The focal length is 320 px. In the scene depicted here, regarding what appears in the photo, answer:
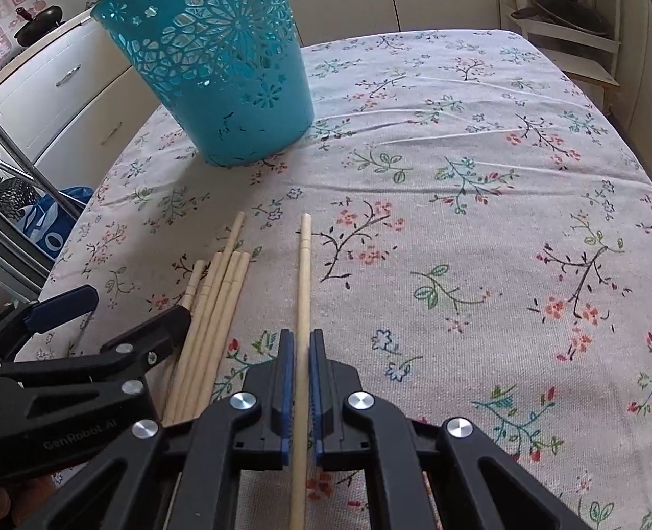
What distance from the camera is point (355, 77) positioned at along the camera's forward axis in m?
0.260

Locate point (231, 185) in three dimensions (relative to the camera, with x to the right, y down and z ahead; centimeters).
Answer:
(-6.6, -5.6, 21.0)

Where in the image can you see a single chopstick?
[303, 279]

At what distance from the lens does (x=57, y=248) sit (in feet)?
1.825

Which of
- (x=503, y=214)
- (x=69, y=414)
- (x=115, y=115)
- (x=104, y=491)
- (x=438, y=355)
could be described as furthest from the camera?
(x=115, y=115)

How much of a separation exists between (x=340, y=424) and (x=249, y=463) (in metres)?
0.026

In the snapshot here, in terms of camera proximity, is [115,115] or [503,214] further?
[115,115]

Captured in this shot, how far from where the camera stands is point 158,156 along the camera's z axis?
270 millimetres

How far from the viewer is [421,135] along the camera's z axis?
0.190 meters

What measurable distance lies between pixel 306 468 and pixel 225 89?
20.3 centimetres

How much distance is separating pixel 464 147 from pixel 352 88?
127 millimetres

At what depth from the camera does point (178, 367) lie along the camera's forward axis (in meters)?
0.133

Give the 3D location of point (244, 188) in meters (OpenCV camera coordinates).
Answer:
(-0.055, -0.052, 0.205)

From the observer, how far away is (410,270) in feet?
0.461

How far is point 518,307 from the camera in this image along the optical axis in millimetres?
116

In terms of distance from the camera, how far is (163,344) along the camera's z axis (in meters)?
0.118

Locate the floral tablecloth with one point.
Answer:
(505, 208)

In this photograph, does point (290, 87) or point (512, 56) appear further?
point (512, 56)

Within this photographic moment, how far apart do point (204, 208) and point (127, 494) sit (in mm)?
189
